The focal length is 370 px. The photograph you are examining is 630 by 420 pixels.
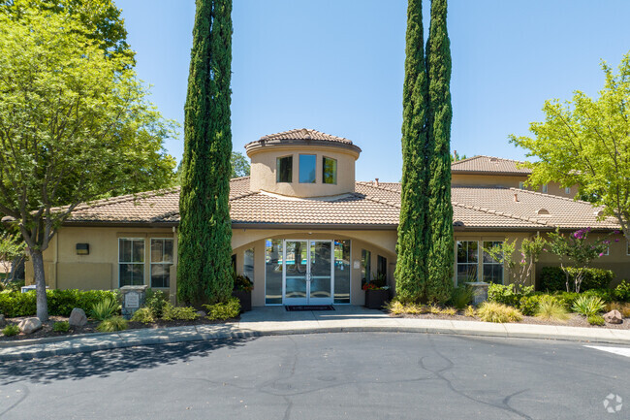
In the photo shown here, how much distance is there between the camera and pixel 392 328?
10.8 metres

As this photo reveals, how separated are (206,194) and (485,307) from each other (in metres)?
9.64

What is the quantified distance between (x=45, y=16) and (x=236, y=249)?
31.3 feet

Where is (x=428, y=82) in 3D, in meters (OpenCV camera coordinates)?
(4.14, -4.61, 13.57)

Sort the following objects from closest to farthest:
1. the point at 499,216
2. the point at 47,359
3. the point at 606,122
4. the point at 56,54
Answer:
the point at 47,359 → the point at 56,54 → the point at 606,122 → the point at 499,216

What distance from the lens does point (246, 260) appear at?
13.8 meters

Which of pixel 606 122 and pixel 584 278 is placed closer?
pixel 606 122

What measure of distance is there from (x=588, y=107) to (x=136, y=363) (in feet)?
53.0

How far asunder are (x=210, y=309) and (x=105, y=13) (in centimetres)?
1632

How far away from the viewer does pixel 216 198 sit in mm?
11875

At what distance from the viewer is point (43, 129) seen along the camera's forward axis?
33.0 ft

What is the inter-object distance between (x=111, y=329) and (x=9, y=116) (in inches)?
236

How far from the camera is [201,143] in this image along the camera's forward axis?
11.9m

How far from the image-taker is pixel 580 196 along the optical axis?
15992mm

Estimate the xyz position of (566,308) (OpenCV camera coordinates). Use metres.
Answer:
(8.54, 3.36, 12.68)

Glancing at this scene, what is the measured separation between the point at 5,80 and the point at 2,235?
1009 cm

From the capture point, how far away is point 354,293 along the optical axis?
47.0 feet

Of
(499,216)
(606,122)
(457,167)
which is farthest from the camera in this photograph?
(457,167)

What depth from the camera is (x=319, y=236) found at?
1398cm

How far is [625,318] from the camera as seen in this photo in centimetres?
1217

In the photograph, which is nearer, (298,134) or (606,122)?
(606,122)

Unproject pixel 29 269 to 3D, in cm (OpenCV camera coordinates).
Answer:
(-1013, 210, 1325)

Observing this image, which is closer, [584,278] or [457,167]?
[584,278]
